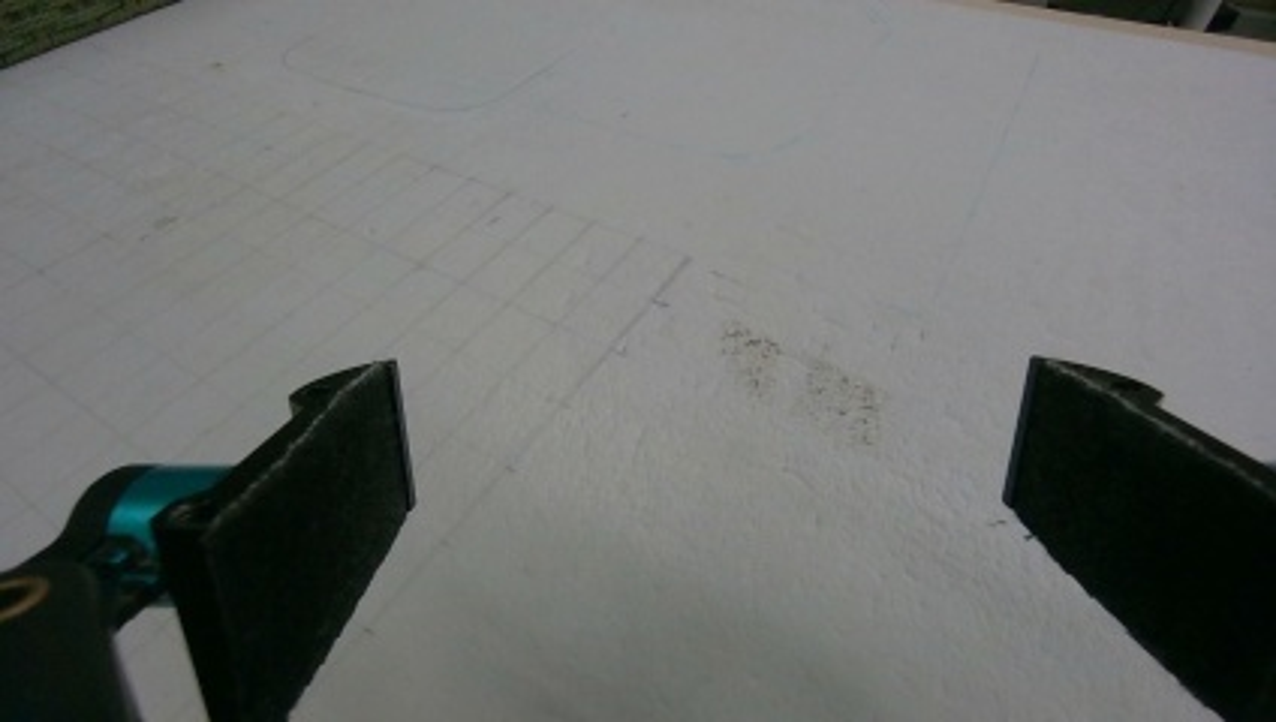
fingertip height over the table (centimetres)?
around 5.2cm
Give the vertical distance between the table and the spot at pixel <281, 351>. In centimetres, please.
around 0.0cm
